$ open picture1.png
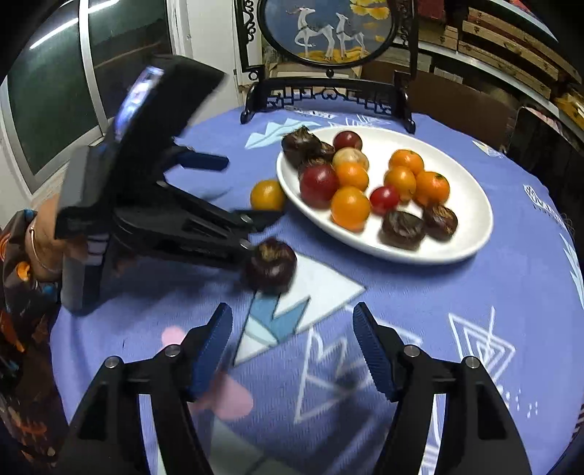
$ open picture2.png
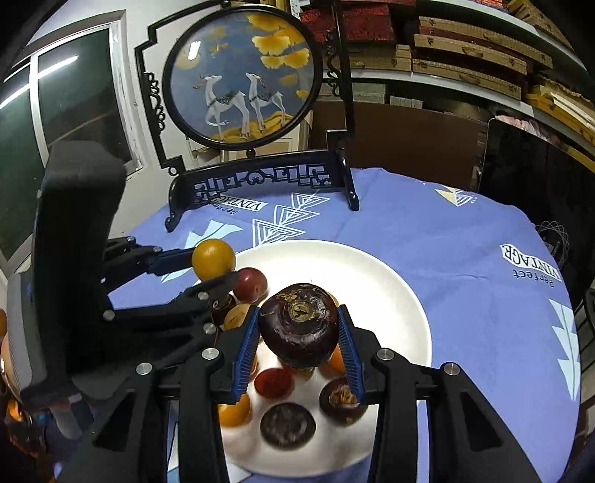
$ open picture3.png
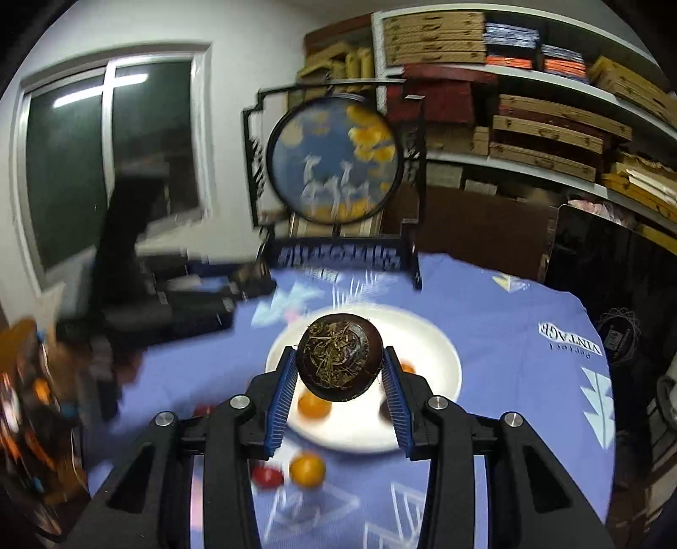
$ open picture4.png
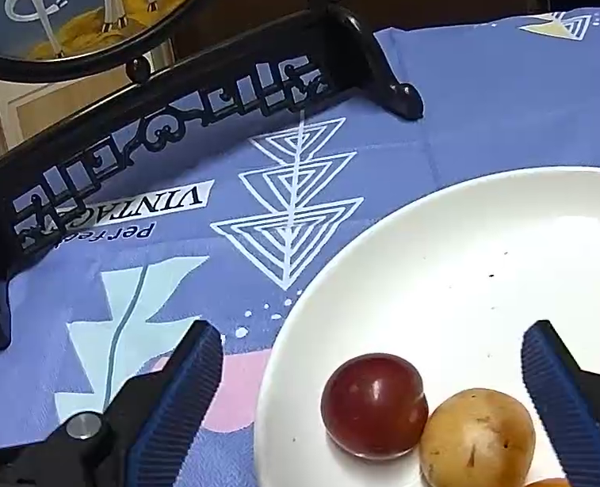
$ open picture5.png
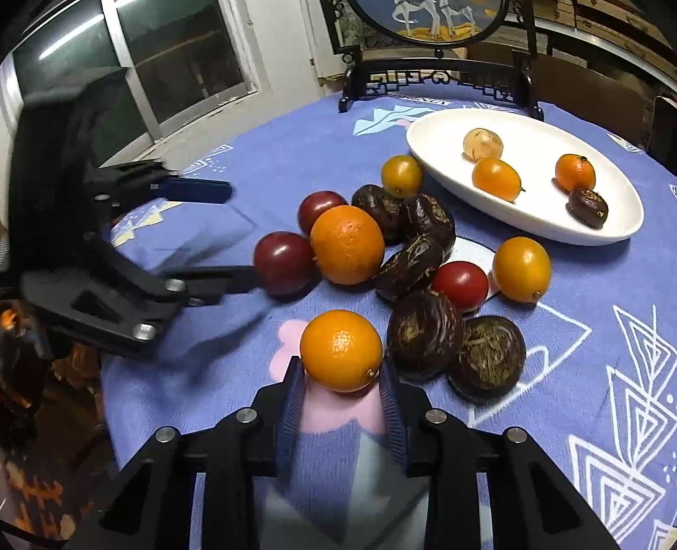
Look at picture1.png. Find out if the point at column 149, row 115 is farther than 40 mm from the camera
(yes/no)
Yes

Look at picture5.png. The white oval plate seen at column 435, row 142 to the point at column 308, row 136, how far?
204 mm

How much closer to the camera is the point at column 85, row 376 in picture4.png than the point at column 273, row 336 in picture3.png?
164 mm

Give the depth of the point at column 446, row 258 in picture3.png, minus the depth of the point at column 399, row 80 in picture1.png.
318 mm

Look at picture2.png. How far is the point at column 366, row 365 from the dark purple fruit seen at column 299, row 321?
41 mm

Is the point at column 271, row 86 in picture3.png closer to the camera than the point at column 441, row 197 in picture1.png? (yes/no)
No

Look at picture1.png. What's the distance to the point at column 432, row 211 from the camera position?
184 mm

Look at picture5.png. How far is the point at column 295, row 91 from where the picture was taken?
1220 mm

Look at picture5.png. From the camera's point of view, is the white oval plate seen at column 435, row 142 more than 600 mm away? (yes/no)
No

